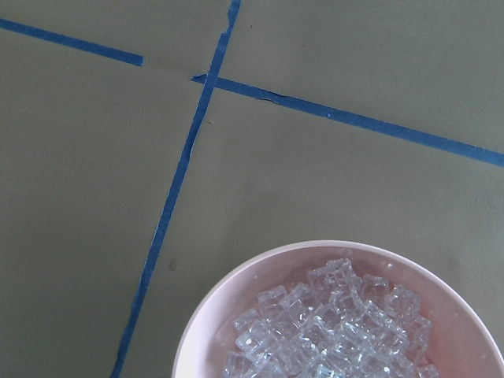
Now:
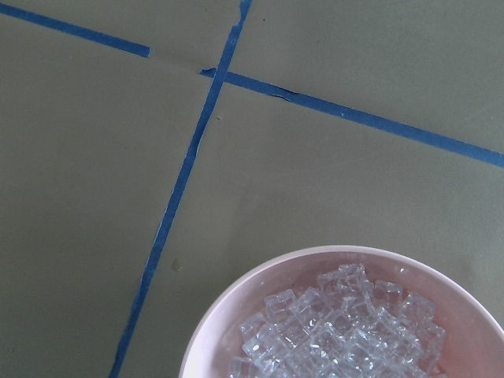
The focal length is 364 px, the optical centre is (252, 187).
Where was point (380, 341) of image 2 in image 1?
[368, 333]
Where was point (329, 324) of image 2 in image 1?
[318, 317]
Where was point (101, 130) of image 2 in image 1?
[98, 137]
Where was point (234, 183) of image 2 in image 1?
[226, 185]
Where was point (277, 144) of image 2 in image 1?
[267, 146]
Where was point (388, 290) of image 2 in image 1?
[375, 283]
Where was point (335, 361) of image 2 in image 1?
[324, 352]
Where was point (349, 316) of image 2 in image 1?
[337, 309]
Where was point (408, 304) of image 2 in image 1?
[395, 297]
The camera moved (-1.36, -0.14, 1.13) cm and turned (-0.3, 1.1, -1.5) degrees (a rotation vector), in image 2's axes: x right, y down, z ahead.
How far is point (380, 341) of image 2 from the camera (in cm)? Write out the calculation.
In image 1: (368, 333)
Lens distortion: small
Without the rotation = (368, 333) rotated by (0.3, -1.1, 1.5) degrees = (356, 333)
Disparity in x = 356 - 380 = -24 px
Pixels from centre = 356 - 252 = 104 px
Depth = (focal length * move right - pixels from centre * move ahead) / disparity = (364 * (-1.36) - 104 * 1.13) / (-24) = (-495.04 - 117.52) / (-24) = -612.56 / (-24) = 25.5 cm
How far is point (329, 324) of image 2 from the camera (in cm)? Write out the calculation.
In image 1: (318, 317)
Lens distortion: small
Without the rotation = (318, 317) rotated by (0.3, -1.1, 1.5) degrees = (307, 316)
Disparity in x = 307 - 329 = -22 px
Pixels from centre = 307 - 252 = 55 px
Depth = (focal length * move right - pixels from centre * move ahead) / disparity = (364 * (-1.36) - 55 * 1.13) / (-22) = (-495.04 - 62.15) / (-22) = -557.19 / (-22) = 25.3 cm
